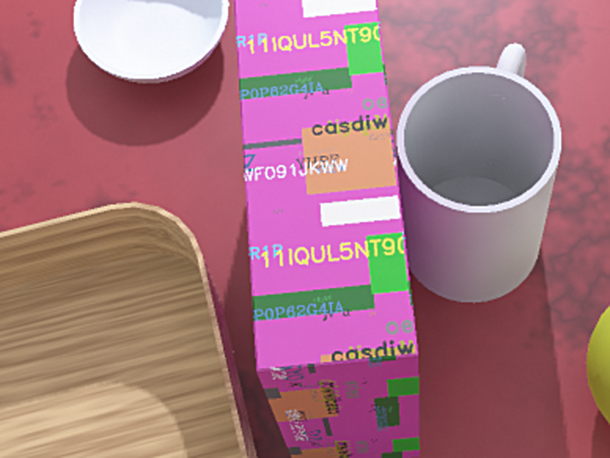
Work out how far the spot at pixel <412, 117> is from the camera's viewpoint. Report lengths in cm. Number only.
56.6

Work out how far the bowl near <151, 14> is from the camera's viewpoint. Report lengths in cm. Number only.
71.4

Work out how far the spot at pixel <241, 238> is from the camera's viewpoint. Report lengths in cm. Number only.
66.0

Work out how far the spot at pixel <373, 48> is from the camera's viewpoint. Report lengths in cm. Number only.
51.4

Work out how far the spot at pixel <609, 332> is from the camera's viewpoint. Report lengths in cm. Number only.
56.3

